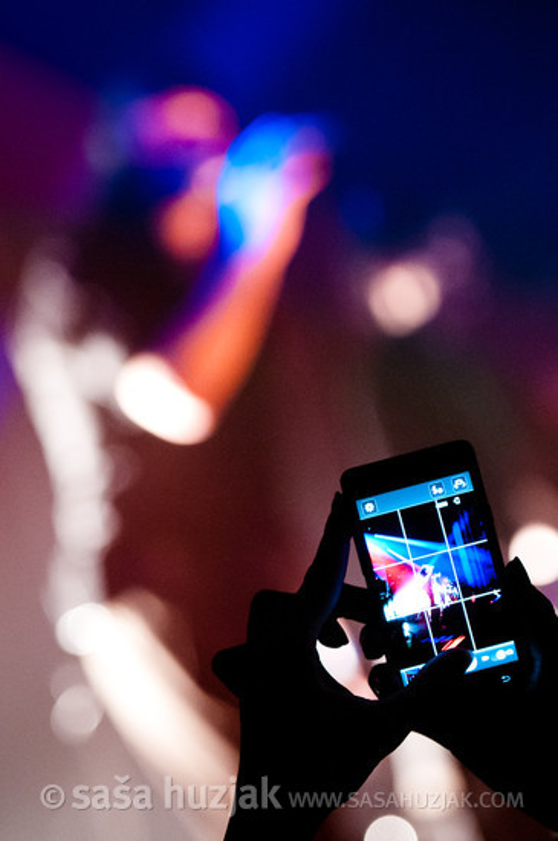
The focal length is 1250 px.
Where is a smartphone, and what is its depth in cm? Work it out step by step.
Position in the image: (433, 560)
Endpoints: (399, 456), (470, 670)
Span in pixels = sqrt((470 - 399)**2 + (670 - 456)**2) = 225 px
Real span ~ 11.8 cm
Depth = focal length * real span / span in pixels = 1250 * 11.8 / 225 = 65.6 cm
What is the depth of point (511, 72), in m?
0.779
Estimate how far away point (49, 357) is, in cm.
77.1
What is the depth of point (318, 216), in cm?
77.7
